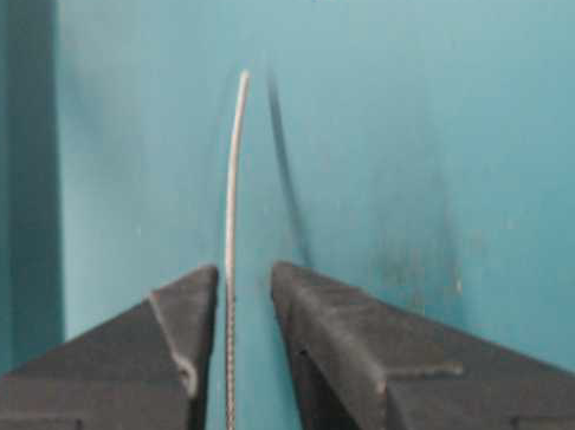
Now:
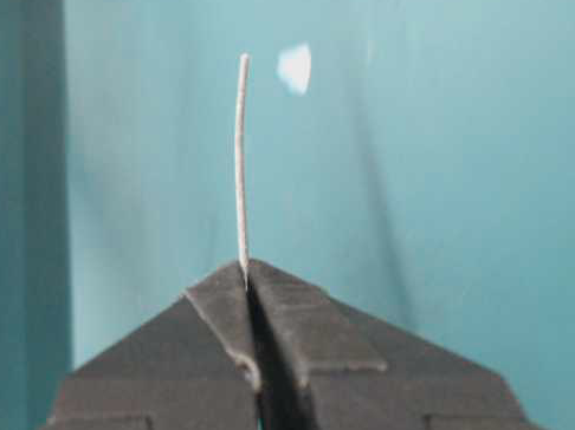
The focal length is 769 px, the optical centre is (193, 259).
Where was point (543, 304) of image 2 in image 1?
out of view
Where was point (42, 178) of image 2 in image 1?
[27, 86]
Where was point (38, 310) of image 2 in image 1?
[25, 238]
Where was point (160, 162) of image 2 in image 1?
[165, 68]
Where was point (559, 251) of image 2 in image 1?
out of view
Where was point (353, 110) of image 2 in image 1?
[391, 10]
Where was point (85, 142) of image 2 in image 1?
[78, 43]
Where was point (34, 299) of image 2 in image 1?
[20, 226]
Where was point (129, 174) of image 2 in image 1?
[129, 82]
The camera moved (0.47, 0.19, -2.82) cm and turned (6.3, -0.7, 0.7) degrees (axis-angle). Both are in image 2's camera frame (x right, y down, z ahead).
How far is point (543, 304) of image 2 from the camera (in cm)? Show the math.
In image 1: out of view, so can't triangulate
Depth ≈ 21.2 cm
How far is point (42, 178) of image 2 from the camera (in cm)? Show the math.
In image 1: (27, 86)
Lens distortion: small
Without the rotation = (27, 86) rotated by (-6.3, 0.7, -0.7) degrees = (38, 175)
Disparity in x = 38 − 42 = -4 px, too small to triangulate
Depth ≈ 23.9 cm
